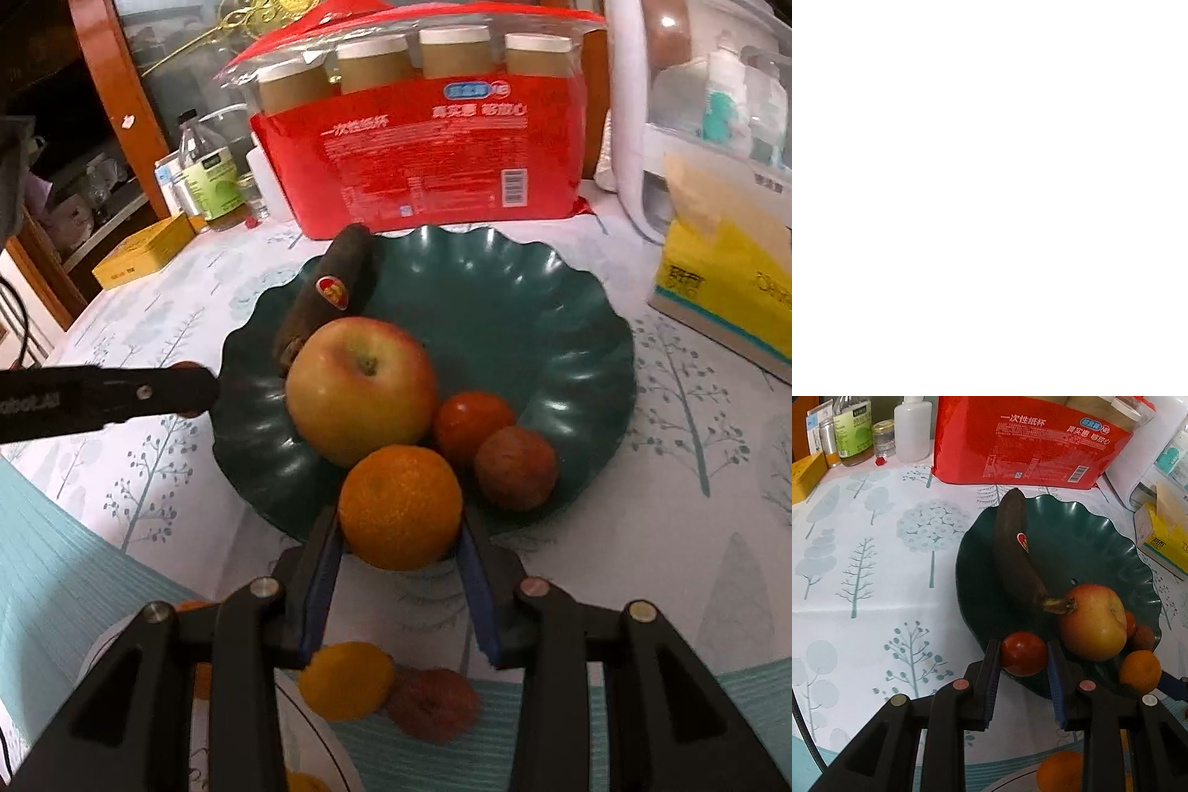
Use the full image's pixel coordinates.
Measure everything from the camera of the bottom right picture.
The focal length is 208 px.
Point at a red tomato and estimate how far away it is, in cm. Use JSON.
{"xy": [1023, 654], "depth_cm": 10.8}
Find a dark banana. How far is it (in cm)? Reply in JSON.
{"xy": [1014, 554], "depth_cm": 18.0}
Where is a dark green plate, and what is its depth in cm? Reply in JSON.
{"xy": [1089, 541], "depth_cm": 26.0}
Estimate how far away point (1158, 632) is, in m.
0.202
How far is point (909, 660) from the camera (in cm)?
15.0
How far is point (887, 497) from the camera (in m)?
0.216
